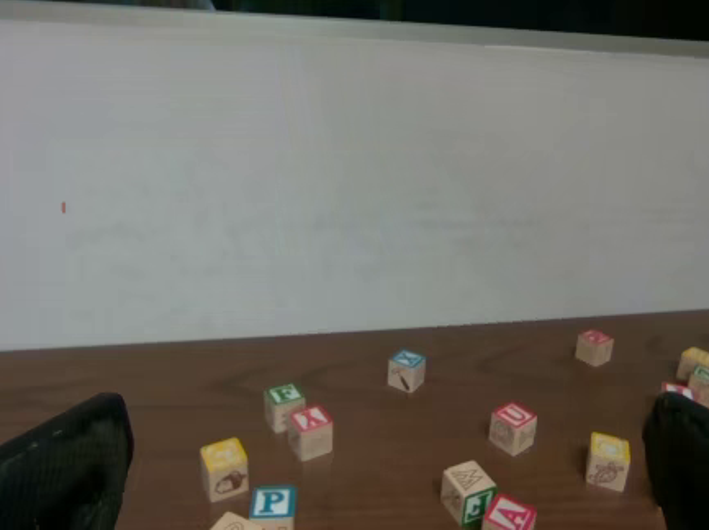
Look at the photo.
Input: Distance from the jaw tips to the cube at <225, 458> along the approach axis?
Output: Measured along the approach axis, the fingertips are short of the cube at <225, 458> by 22.1 cm.
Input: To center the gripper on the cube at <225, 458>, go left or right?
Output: To reach the cube at <225, 458>, the hand has to go left.
